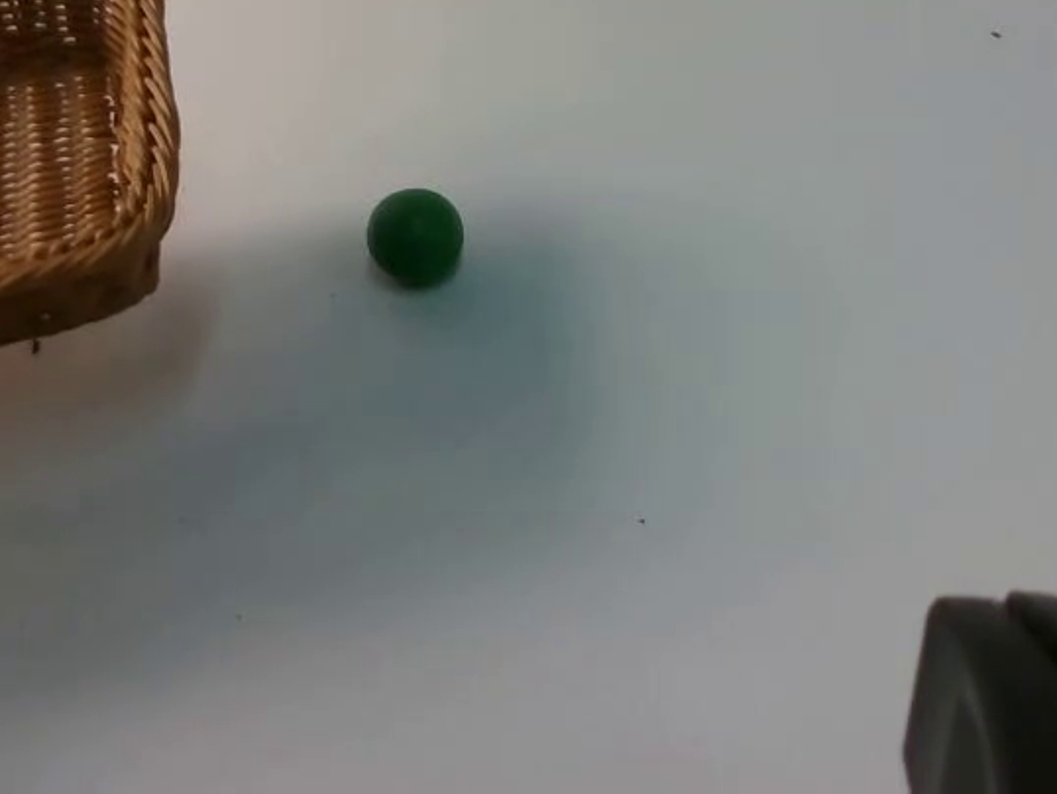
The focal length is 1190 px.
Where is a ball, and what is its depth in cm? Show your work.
Position in the image: (415, 236)
Endpoints: (415, 189), (415, 289)
Apparent size = 289 - 189 = 100 px
Physical size ≈ 4.6 cm
Depth = focal length × physical size / apparent size = 1190 × 4.6 / 100 = 54.7 cm
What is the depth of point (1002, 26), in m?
0.658
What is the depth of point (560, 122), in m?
0.632
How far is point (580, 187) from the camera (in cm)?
59.6
